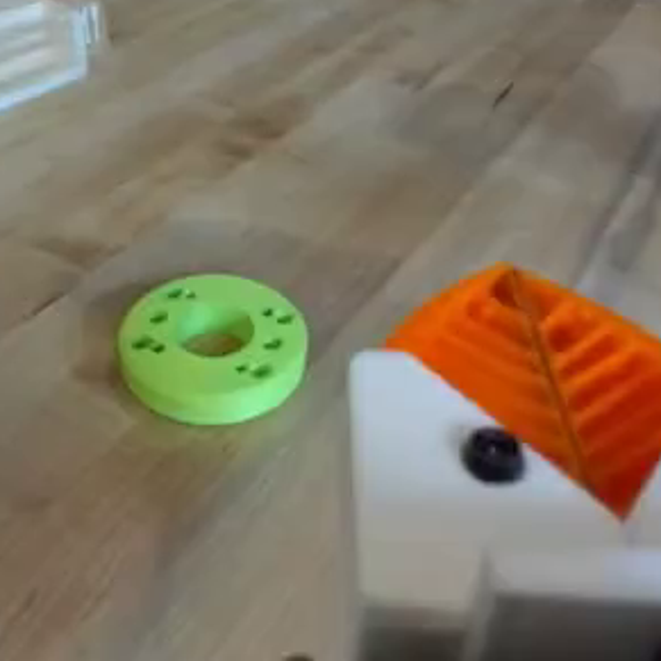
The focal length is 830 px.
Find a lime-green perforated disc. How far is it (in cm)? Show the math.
Pixel: (214, 332)
Edge pixels: (119, 349), (305, 349)
Size in pixels = 305 - 119 = 186 px
Actual size ~ 8.7 cm
Distance = focal length * actual size / size in pixels = 830 * 8.7 / 186 = 38.8 cm
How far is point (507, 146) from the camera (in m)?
0.609
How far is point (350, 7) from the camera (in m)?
0.822
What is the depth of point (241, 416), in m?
0.372
